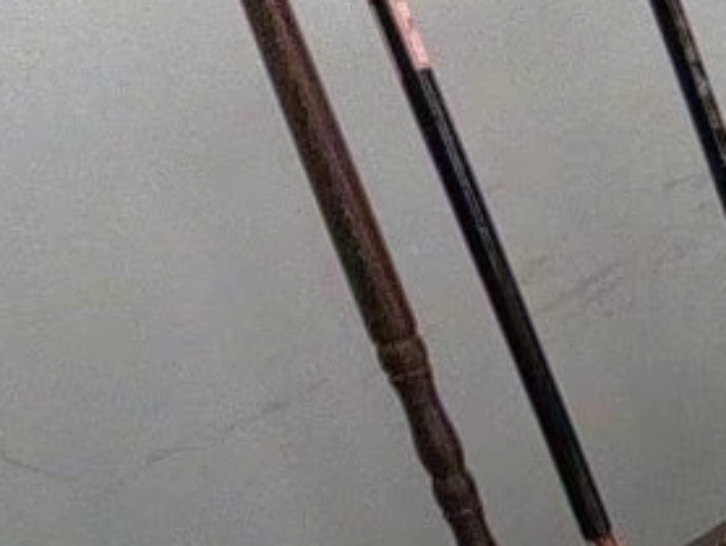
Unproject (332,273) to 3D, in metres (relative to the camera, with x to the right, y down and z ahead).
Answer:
(-0.012, 0.001, 0.422)

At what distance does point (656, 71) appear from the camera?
46.3cm

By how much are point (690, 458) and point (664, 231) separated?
0.355 ft

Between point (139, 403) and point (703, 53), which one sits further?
point (703, 53)

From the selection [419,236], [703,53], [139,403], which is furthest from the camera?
[703,53]

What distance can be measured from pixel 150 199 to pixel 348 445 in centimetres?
12.7

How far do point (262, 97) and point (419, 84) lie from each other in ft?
0.51

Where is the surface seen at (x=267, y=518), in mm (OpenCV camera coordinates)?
(-39, 101, 416)

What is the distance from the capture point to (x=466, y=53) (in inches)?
17.12

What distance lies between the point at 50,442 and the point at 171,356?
0.06 metres

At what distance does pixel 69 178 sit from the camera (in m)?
0.39

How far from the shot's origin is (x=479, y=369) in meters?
0.44

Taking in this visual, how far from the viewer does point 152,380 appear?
1.313 ft

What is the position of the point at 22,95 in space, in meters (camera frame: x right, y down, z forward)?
(-0.123, -0.063, 0.382)

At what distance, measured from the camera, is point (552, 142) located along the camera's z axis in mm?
449

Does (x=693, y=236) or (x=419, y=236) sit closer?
(x=419, y=236)

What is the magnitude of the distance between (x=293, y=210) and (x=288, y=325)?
0.05m

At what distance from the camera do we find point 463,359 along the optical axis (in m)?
0.44

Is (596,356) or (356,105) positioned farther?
(596,356)

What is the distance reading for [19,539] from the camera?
15.19 inches

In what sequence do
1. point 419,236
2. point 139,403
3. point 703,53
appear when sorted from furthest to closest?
point 703,53, point 419,236, point 139,403

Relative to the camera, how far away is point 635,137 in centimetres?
46.2

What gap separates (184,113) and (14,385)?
0.395ft
